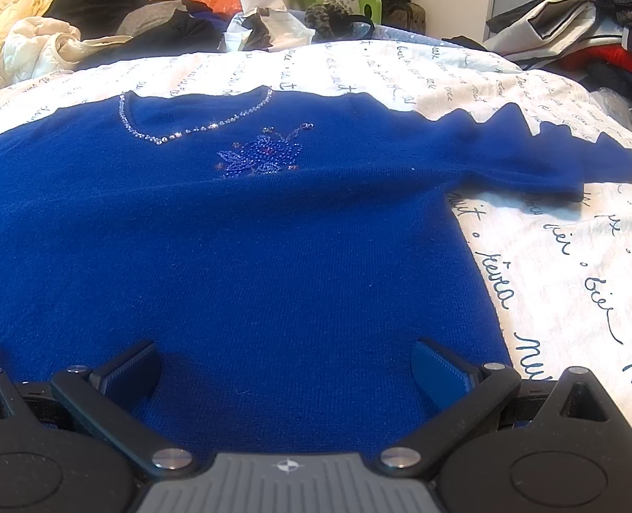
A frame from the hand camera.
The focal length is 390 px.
**Question:** From this vantage point, how far off is point (232, 233)?
**Answer:** Approx. 210 mm.

**Question:** In terms of depth, which comes first from the camera: point (527, 407) or point (155, 120)?
**Answer:** Point (527, 407).

**Question:** What's the depth to point (599, 158)?
**Answer:** Approx. 321 mm.

